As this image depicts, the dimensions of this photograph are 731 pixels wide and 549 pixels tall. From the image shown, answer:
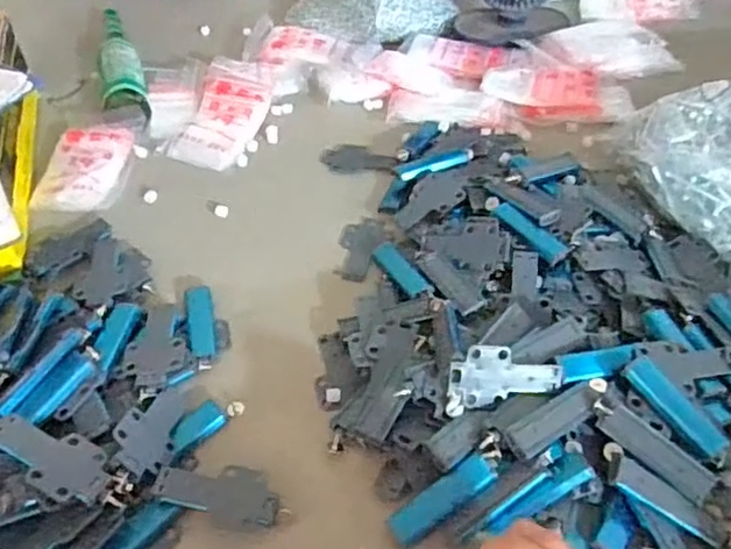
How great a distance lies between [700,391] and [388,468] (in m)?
0.220

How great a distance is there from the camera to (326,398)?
20.22 inches

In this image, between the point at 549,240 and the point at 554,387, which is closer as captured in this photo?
the point at 554,387

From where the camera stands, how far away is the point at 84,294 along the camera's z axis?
1.880 feet

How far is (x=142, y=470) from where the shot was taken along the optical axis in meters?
0.455

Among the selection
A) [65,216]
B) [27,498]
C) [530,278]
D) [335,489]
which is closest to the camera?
[27,498]

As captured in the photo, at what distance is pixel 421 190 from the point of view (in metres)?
0.653

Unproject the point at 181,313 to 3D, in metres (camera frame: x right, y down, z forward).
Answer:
(-0.148, 0.031, 0.568)

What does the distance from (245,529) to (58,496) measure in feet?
0.378

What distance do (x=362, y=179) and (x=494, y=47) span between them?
28.0 cm

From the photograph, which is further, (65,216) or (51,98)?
(51,98)

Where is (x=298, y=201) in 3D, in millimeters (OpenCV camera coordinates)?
(-65, -70, 686)

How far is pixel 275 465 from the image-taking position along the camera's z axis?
489mm

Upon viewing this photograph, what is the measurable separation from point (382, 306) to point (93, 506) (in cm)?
25.0

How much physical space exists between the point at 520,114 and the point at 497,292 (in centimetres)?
27.9

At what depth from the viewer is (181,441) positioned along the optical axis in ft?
1.605

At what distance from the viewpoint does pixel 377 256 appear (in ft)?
2.028

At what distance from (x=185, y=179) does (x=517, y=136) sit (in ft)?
1.128

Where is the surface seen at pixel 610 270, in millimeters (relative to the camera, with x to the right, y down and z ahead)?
(196, -3, 566)

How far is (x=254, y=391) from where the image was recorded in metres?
0.536

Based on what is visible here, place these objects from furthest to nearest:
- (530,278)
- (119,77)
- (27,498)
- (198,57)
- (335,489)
(198,57)
(119,77)
(530,278)
(335,489)
(27,498)

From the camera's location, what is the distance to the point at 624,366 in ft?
1.588

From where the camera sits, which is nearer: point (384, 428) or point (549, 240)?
point (384, 428)
